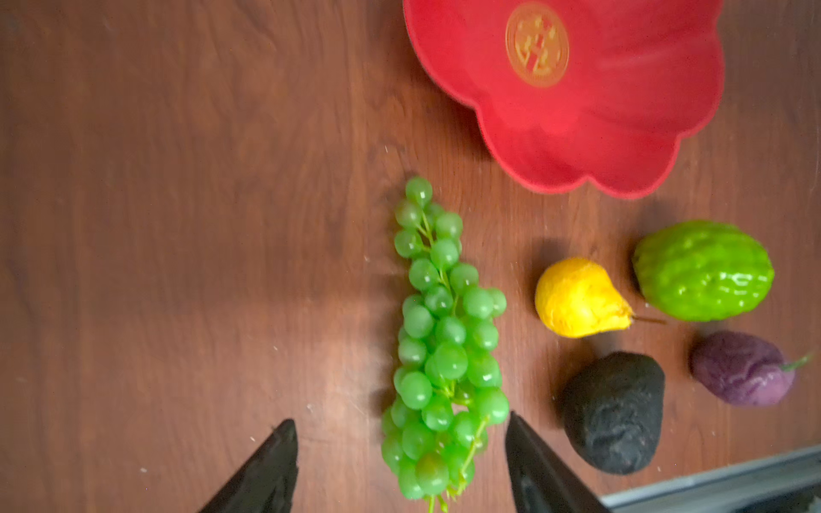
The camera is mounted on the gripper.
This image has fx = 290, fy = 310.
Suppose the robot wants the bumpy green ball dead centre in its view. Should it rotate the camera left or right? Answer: right
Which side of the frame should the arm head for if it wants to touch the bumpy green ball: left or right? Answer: right
